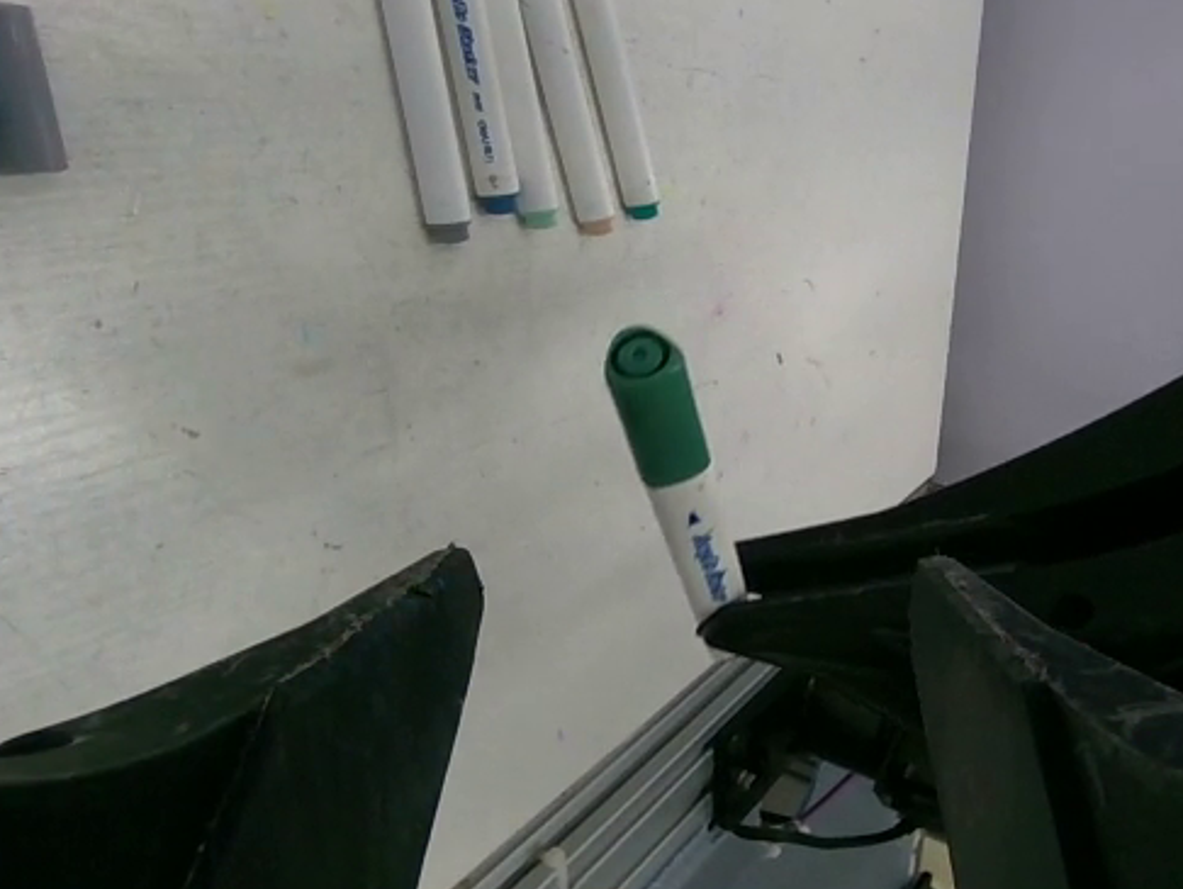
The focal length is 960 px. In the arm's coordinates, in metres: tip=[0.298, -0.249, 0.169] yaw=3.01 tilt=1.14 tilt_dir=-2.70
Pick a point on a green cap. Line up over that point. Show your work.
Green cap: pixel (658, 405)
Spot straight below the gripper: (126, 422)
Error right in the image ≈ 0.006 m
Error up in the image ≈ 0.025 m
Image right, in the arm's axes = (cos(yaw), sin(yaw)) = (cos(3.01), sin(3.01)) = (-0.991, 0.131)
Image up, in the arm's axes = (-sin(yaw), cos(yaw)) = (-0.131, -0.991)
Move = error right · image right + error up · image up = 0.006 · (-0.991, 0.131) + 0.025 · (-0.131, -0.991) = (-0.009, -0.024) m
Goal = tip + move = (0.298, -0.249) + (-0.009, -0.024) = (0.289, -0.273) m
Length of the move = √((-0.009)² + (-0.024)²) = 0.026 m
Lined up already (within 0.02 m)? 0.026 ≥ 0.02, so no
